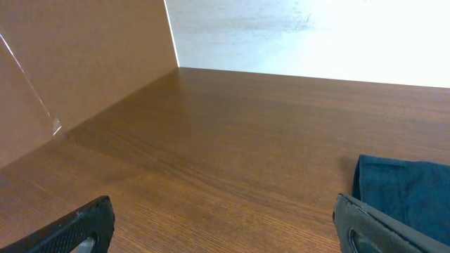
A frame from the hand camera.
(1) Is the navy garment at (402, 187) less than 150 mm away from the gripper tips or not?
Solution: No.
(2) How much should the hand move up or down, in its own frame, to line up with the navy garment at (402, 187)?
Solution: 114 mm down.
